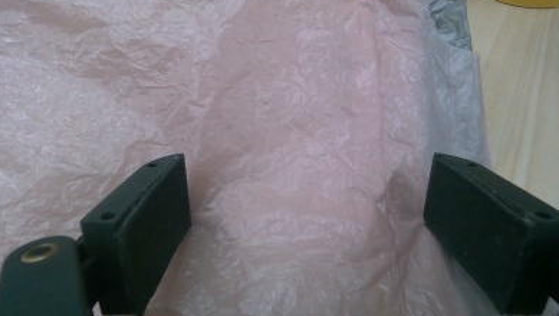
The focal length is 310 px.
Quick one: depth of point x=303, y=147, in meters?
Somewhere near 0.114 meters.
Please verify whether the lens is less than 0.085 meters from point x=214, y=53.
no
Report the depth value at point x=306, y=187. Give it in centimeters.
Around 10.8 centimeters.
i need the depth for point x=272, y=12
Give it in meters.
About 0.151 meters from the camera.
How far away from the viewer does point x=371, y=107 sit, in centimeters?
Roughly 12.3 centimeters from the viewpoint.
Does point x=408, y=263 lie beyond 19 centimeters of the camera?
no
